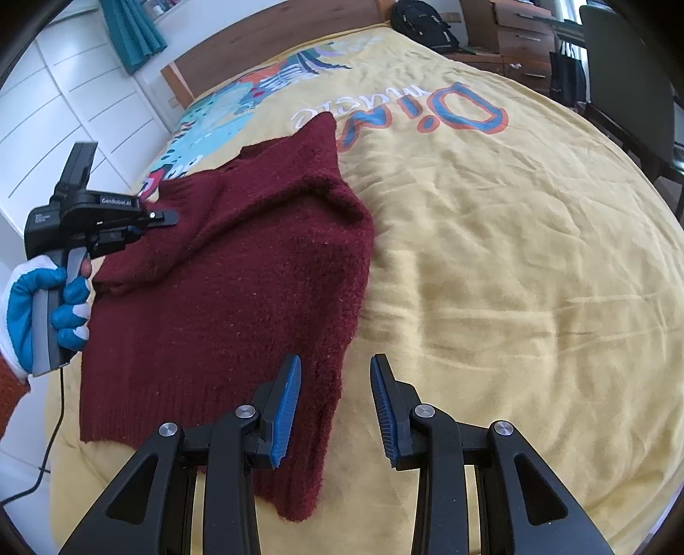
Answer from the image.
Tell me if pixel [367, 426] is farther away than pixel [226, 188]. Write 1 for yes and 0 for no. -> 0
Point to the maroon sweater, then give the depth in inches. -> [240, 273], 9.1 inches
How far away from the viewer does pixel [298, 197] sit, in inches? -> approximately 10.0 inches
